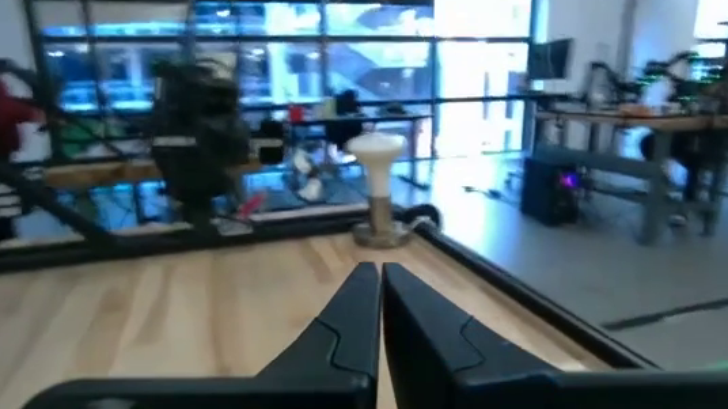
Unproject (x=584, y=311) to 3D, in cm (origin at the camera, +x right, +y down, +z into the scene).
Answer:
(112.1, 54.7, 228.0)

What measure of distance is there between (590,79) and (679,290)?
7.263 ft

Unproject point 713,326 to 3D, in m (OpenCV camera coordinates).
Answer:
(1.635, 0.573, 2.112)

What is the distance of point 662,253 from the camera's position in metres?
3.014

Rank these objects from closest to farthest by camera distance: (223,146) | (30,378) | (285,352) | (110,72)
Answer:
(285,352)
(30,378)
(223,146)
(110,72)

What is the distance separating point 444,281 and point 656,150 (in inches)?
134.92

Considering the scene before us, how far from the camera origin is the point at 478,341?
0.068 metres

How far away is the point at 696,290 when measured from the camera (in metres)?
2.475

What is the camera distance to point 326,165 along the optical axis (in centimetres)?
393.6

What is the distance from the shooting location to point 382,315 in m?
0.088

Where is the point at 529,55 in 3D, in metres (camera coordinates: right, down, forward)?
(1.680, -1.525, 4.589)

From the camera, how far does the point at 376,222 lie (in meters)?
0.745

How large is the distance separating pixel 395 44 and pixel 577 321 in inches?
178.05

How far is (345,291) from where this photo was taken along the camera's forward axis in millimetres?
88

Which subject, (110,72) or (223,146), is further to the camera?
(110,72)

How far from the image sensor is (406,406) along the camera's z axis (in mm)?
85

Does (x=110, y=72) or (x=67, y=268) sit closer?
(x=67, y=268)

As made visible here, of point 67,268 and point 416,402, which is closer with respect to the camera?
point 416,402

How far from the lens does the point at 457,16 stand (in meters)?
4.690

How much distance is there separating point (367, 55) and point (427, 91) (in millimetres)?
756

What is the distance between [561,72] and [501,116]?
32.76 inches

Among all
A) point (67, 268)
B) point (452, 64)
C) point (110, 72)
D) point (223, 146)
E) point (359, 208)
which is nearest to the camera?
point (223, 146)

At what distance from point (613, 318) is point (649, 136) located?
1887 millimetres
